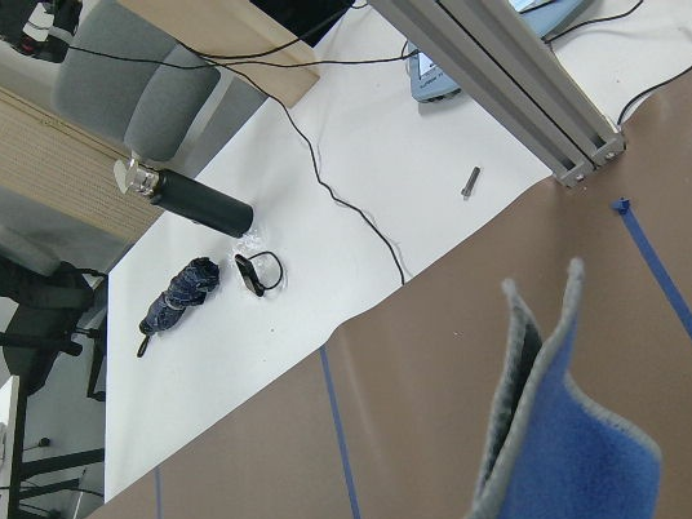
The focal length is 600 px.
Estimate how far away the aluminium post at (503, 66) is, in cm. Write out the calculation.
Actual span ≈ 6.4 cm
Opposite edges: (474, 98), (535, 32)
Apparent span = √((535 - 474)² + (98 - 32)²) = 90 px
Distance from the camera = focal length · actual span / apparent span = 600 · 6.4 / 90 = 42.7 cm
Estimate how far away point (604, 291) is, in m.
0.534
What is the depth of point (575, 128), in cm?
51.3
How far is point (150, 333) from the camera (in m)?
1.273
